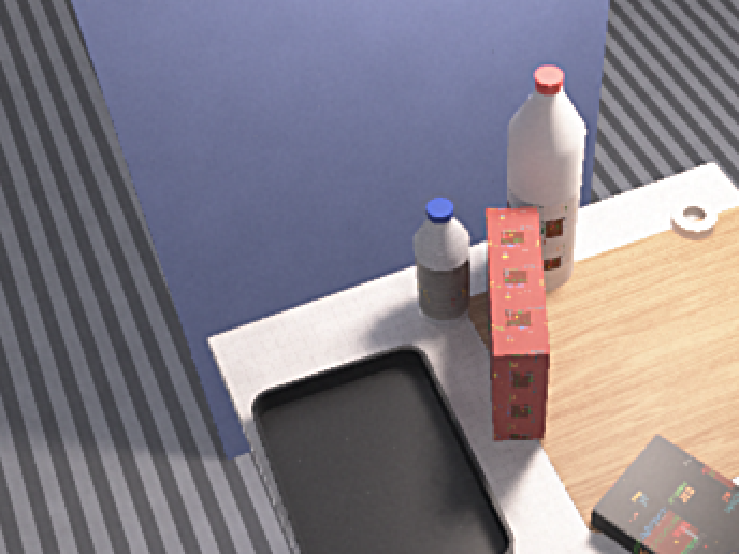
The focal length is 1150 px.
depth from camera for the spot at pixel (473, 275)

1.47 meters

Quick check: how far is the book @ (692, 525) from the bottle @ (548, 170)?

0.42 meters

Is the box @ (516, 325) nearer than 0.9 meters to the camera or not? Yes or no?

no

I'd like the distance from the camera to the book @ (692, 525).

1.17 meters

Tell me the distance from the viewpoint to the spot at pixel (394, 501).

1.26 meters

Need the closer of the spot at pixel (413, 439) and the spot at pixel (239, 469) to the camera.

the spot at pixel (413, 439)

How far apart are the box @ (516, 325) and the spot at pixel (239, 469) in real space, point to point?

1.12 meters

